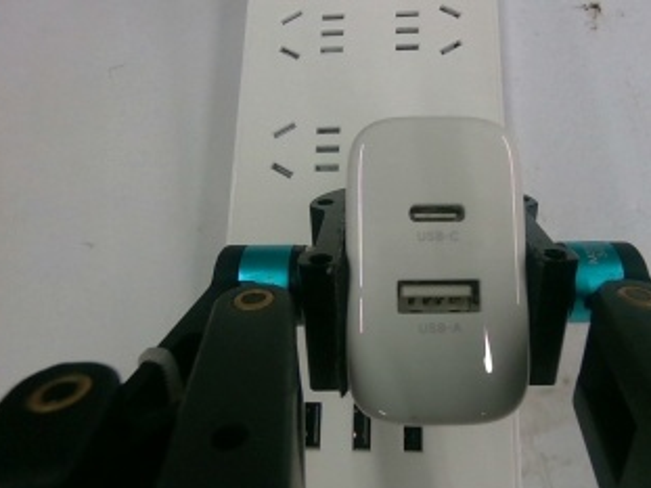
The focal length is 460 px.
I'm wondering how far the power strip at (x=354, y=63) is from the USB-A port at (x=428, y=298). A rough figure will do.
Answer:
4 inches.
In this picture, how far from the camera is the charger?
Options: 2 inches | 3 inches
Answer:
3 inches
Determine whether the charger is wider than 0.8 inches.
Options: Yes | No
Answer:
Yes
